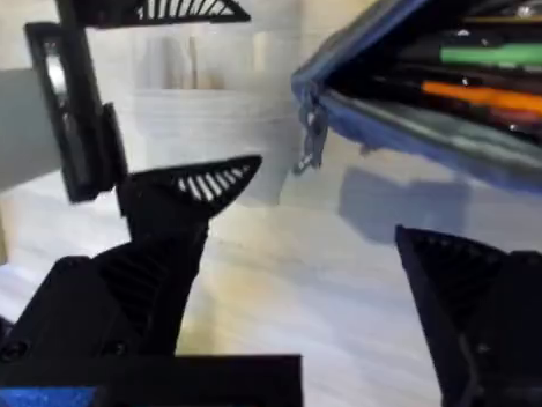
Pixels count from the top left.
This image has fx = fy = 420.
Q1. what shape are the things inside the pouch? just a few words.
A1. long and thin

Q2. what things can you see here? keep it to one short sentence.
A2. there's an open blue pouch with pens in it on a pale surface, plus black gripper parts and a grey object at the left.

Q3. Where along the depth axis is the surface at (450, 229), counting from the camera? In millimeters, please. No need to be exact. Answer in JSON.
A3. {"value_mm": 283}

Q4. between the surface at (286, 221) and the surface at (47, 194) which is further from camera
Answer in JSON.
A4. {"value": "surface at (47, 194)"}

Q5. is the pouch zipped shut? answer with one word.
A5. no

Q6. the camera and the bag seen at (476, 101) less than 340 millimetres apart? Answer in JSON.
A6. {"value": true}

